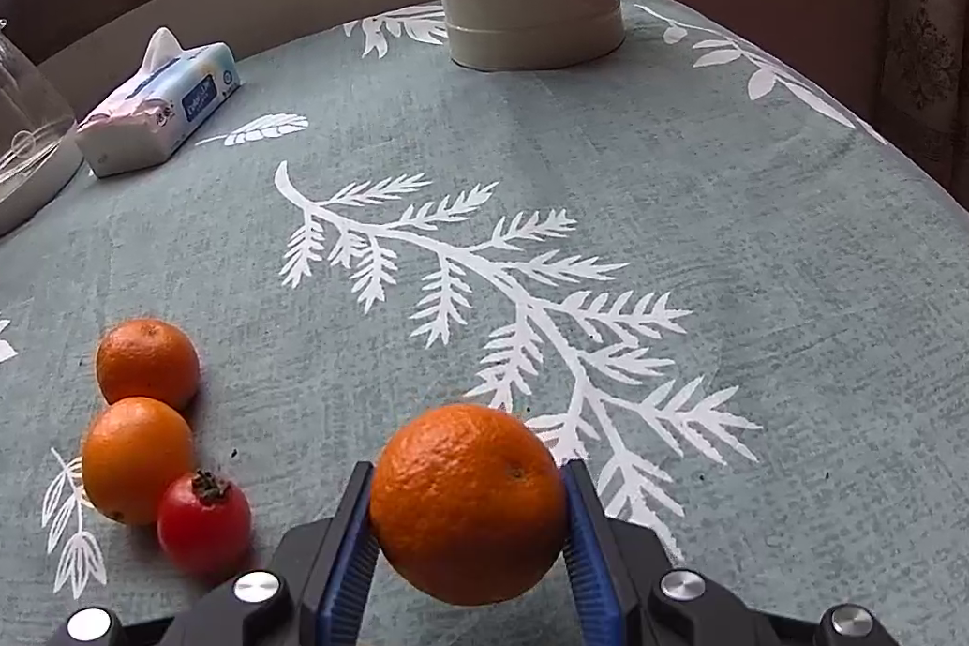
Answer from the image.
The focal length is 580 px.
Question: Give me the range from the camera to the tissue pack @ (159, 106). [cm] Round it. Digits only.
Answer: 36

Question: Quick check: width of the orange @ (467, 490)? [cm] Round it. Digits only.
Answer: 3

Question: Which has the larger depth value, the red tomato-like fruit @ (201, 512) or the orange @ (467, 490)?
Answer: red tomato-like fruit

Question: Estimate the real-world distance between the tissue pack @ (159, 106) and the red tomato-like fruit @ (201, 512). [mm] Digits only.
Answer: 344

